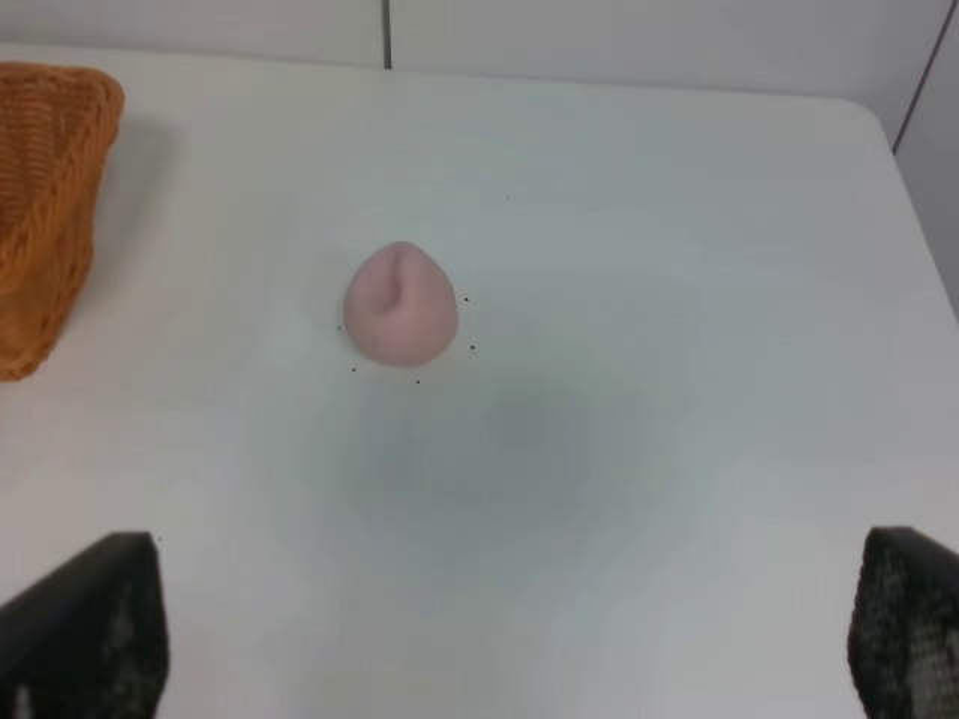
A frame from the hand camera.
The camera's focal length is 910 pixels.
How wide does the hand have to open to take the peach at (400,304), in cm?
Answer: Roughly 6.4 centimetres.
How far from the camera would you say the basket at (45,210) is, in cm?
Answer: Roughly 44.3 centimetres.
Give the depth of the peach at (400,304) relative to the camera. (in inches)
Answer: Roughly 18.9 inches.
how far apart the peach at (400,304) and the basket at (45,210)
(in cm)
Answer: Roughly 17.6 centimetres.
